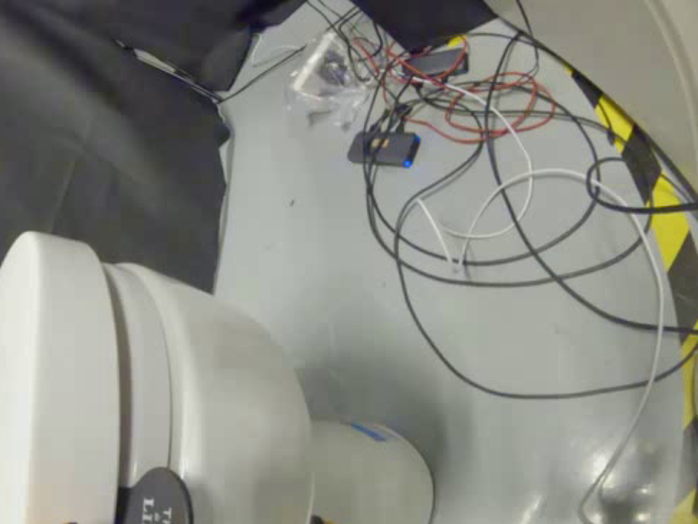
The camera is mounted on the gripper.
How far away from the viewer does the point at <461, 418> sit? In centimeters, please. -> About 43.1 centimeters.
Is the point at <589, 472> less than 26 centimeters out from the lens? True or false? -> False.
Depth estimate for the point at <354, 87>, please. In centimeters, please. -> About 73.5 centimeters.
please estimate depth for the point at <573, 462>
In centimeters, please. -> About 34.1 centimeters.
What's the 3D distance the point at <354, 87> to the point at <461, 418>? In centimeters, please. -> About 58.7 centimeters.
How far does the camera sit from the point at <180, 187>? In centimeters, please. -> About 92.9 centimeters.
